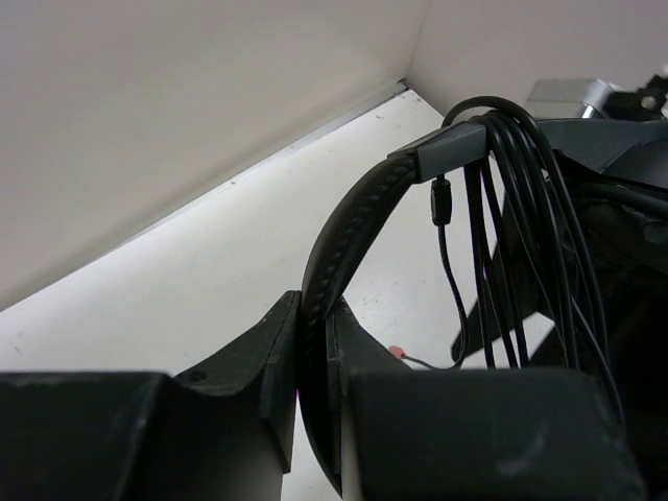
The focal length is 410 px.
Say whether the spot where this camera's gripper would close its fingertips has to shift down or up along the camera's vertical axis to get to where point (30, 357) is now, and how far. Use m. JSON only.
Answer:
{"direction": "down", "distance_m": 0.116}

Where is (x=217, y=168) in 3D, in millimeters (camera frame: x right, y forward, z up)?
(-196, 670, 144)

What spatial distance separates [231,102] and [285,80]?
0.098m

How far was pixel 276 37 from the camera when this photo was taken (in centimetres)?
55.1

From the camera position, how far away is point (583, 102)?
20.2cm

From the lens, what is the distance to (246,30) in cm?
51.1

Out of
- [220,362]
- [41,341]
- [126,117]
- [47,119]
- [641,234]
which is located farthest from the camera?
[41,341]

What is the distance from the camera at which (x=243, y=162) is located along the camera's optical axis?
70.1 cm

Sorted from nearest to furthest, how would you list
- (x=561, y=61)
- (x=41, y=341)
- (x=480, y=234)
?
(x=480, y=234), (x=41, y=341), (x=561, y=61)

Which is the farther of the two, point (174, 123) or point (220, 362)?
point (174, 123)

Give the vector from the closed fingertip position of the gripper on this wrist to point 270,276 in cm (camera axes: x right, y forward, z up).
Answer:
(-9.3, 46.5, -1.3)

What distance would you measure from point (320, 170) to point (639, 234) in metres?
0.615

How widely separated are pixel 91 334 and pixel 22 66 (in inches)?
13.17

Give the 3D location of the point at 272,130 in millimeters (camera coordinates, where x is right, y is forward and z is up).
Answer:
(-109, 699, 215)

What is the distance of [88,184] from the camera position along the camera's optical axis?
516mm

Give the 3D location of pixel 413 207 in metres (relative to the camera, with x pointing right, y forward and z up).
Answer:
(0.132, 0.700, 0.084)

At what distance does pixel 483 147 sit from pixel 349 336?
0.074 meters

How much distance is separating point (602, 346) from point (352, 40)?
661 millimetres

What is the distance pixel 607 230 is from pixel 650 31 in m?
0.586

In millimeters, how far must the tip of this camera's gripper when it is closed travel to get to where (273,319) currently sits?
38

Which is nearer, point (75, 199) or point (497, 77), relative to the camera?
point (75, 199)

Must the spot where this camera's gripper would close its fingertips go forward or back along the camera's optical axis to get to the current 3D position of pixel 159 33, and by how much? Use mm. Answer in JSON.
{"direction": "forward", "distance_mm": 287}

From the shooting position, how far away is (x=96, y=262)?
59.5 cm

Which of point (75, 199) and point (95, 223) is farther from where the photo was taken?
point (95, 223)

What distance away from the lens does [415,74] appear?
865 mm

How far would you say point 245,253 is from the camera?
24.71 inches

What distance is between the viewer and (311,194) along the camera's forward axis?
0.690 meters
